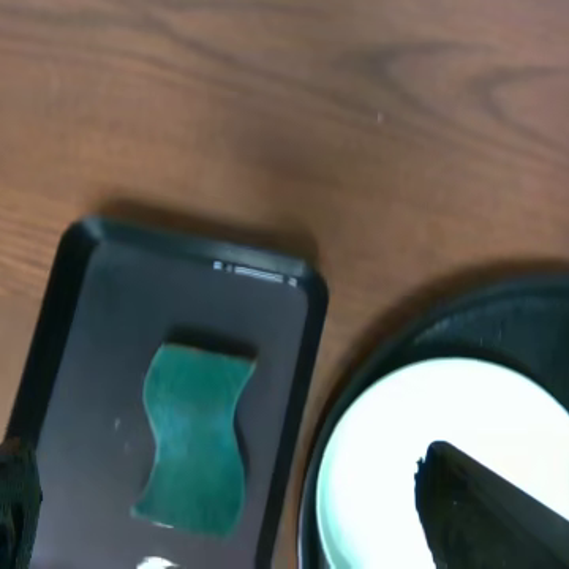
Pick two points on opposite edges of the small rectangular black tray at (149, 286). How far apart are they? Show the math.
Physical size ≈ 19.3 cm
Edges: (23, 380), (295, 440)
Size in the image = √((295 - 23)² + (440 - 380)²) = 279 px
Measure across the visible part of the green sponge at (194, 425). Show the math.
Physical size ≈ 11.7 cm
Edges: (186, 530), (201, 349)
Size in the image = √((201 - 186)² + (530 - 349)²) = 182 px
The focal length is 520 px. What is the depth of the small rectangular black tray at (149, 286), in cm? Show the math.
Depth = focal length · physical size / size in the image = 520 · 19.3 / 279 = 36.0 cm
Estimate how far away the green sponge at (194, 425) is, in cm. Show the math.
Depth = focal length · physical size / size in the image = 520 · 11.7 / 182 = 33.4 cm
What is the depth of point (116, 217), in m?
0.400
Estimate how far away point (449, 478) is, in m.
0.083
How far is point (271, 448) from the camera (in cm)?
36.6
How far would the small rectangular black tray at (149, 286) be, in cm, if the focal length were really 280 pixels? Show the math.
Depth = focal length · physical size / size in the image = 280 · 19.3 / 279 = 19.4 cm
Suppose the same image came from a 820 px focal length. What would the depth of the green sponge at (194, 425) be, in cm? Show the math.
Depth = focal length · physical size / size in the image = 820 · 11.7 / 182 = 52.7 cm
